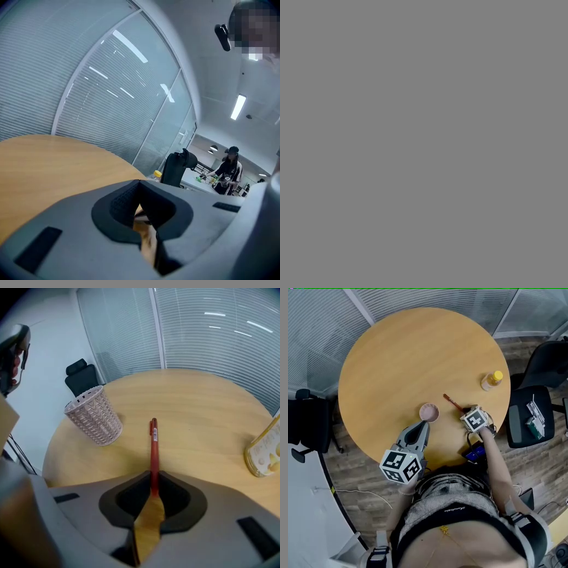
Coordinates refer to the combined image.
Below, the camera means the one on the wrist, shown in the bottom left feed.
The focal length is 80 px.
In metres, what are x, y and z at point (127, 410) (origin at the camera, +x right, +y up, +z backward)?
(-0.038, 0.054, -0.251)

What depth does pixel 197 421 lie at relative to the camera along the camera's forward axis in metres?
0.153

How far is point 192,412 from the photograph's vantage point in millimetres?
176

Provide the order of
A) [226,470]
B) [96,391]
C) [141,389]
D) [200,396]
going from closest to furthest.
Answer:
[226,470] < [96,391] < [200,396] < [141,389]

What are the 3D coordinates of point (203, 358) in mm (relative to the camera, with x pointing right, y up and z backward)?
(436, 516, -385)

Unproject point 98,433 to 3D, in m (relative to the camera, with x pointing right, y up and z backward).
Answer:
(-0.079, -0.011, -0.154)

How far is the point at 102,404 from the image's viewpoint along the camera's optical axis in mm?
137

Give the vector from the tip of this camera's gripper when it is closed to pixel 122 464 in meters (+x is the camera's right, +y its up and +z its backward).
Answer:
(-0.042, -0.007, -0.032)

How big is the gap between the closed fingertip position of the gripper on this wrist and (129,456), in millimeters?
50

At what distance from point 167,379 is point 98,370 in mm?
1328

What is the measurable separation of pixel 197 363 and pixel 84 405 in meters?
0.756

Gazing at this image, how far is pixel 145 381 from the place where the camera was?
418mm

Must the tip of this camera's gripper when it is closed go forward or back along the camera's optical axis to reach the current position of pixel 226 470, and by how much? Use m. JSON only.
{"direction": "back", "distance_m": 0.030}

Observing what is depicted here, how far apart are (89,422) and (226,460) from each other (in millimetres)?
237

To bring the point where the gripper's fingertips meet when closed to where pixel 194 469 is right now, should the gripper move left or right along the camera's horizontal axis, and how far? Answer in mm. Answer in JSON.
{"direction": "right", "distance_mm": 68}

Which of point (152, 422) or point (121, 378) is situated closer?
point (152, 422)

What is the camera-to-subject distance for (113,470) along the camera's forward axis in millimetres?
133

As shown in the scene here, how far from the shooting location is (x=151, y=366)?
27.35 inches

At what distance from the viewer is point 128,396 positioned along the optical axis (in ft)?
1.081

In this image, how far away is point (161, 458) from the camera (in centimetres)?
12.5

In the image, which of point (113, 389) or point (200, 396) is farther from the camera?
point (113, 389)

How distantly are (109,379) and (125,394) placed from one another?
1.168 m

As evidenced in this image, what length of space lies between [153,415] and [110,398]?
0.848ft

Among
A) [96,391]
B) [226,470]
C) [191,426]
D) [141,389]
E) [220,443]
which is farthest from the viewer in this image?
[141,389]

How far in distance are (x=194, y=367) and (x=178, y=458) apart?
730 millimetres

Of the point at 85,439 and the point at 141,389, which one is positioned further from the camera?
the point at 141,389

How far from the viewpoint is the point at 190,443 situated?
0.414 feet
